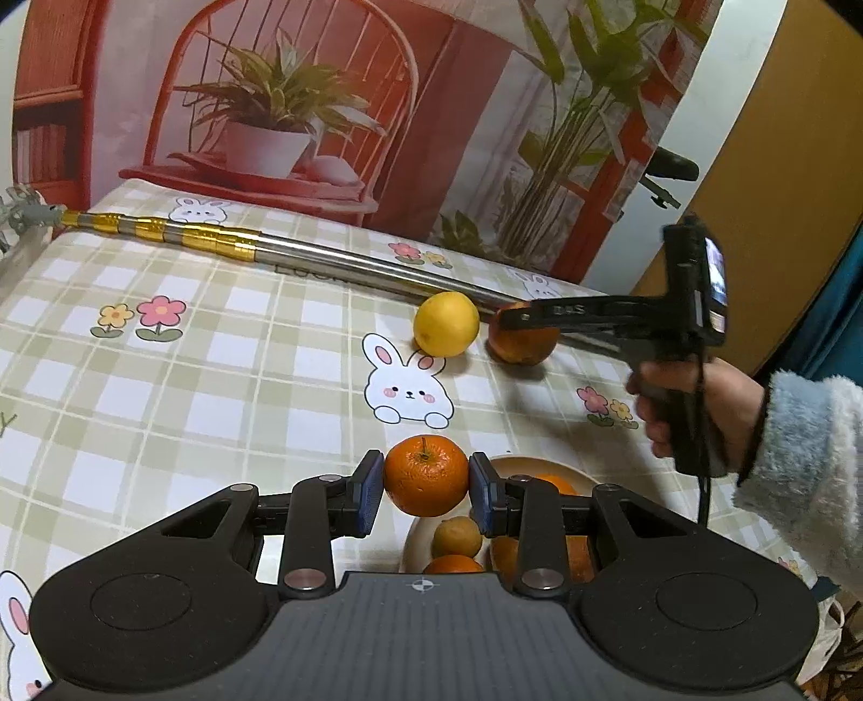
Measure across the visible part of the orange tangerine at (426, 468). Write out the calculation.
Real size ~ 3.0 cm
Edge pixels: (426, 435), (426, 517)
Size in pixels = 517 - 435 = 82 px
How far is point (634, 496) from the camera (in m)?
0.088
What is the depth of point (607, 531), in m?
0.075
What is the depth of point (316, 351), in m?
0.305
